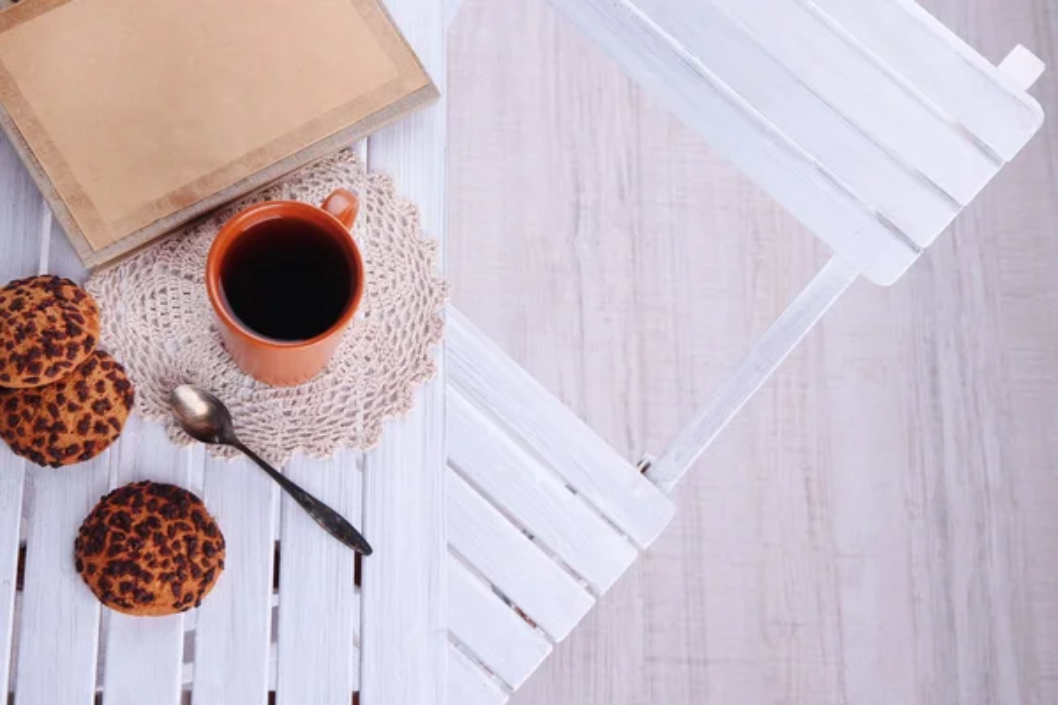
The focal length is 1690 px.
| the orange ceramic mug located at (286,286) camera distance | 88 centimetres |
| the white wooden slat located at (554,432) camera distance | 109 centimetres |
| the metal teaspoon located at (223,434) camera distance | 91 centimetres |
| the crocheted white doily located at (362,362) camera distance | 95 centimetres |
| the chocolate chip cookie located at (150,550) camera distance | 88 centimetres |
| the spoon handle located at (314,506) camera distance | 92 centimetres |
